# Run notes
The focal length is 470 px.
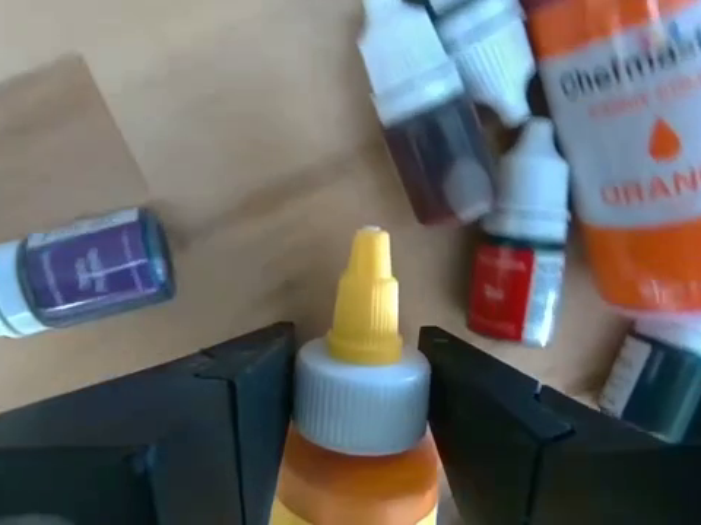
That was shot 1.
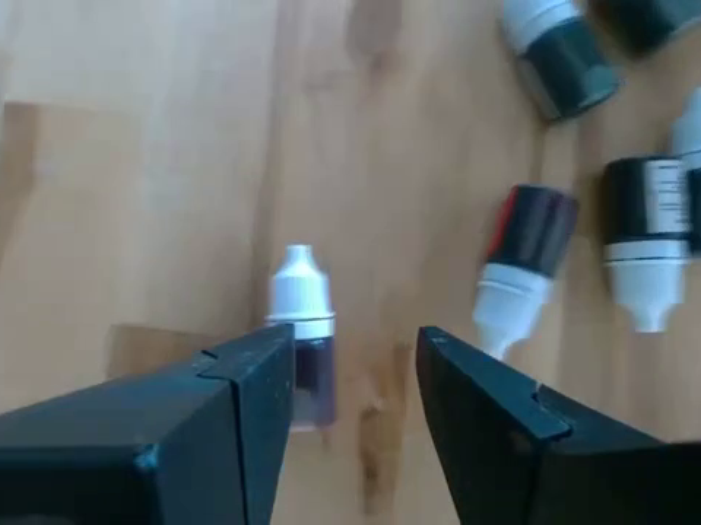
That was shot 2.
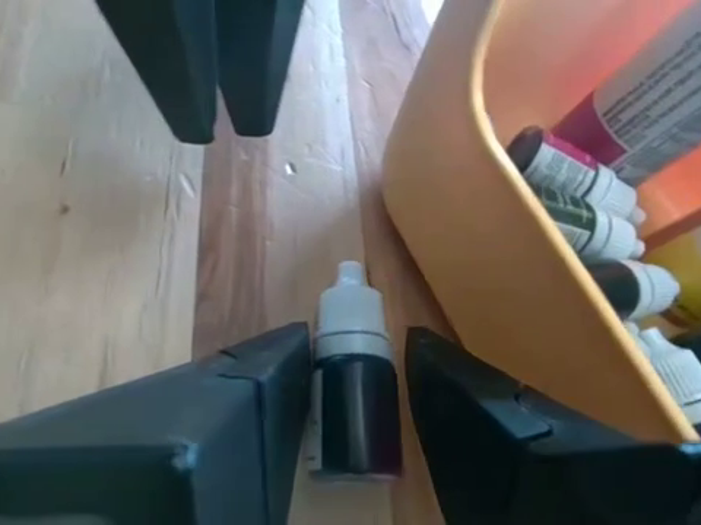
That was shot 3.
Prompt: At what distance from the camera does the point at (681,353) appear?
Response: Somewhere near 11.7 cm.

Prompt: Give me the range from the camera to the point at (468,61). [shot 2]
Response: I'd estimate 15.0 cm.

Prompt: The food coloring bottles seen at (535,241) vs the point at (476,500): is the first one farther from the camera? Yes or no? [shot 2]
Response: Yes

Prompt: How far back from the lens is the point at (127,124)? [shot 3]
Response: The depth is 10.8 cm.

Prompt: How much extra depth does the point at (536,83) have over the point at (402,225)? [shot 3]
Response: 3.5 cm more distance.

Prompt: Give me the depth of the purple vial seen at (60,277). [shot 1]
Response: Its depth is about 8.2 cm.

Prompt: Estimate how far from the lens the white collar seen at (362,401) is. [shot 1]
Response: Roughly 8.2 cm.

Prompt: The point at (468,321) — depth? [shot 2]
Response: Maybe 14.2 cm.

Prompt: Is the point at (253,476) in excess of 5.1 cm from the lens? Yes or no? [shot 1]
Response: Yes

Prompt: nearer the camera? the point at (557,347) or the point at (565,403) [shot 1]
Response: Should be the point at (565,403).

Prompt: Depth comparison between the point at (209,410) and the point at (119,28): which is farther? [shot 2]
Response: Looks like the point at (119,28).

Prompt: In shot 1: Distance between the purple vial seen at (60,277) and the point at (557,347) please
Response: They're about 11.3 cm apart.

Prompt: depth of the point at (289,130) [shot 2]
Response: Somewhere near 14.3 cm.

